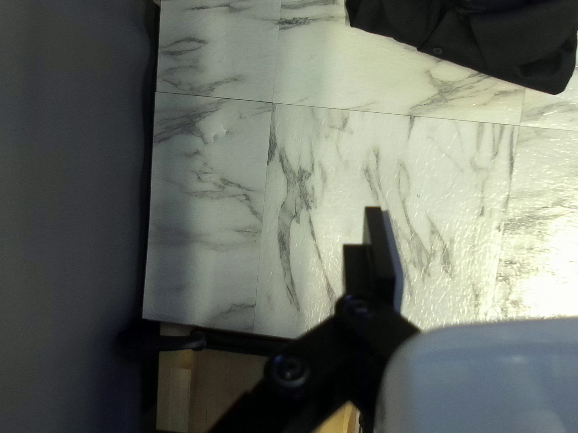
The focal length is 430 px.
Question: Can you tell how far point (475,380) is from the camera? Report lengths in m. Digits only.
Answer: 0.064

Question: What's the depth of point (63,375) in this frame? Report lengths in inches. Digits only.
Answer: 20.2

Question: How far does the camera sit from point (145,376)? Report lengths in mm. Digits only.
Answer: 643

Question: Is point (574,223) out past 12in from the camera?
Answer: Yes.

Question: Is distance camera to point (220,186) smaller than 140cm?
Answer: Yes.

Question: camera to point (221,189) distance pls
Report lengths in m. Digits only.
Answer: 0.586

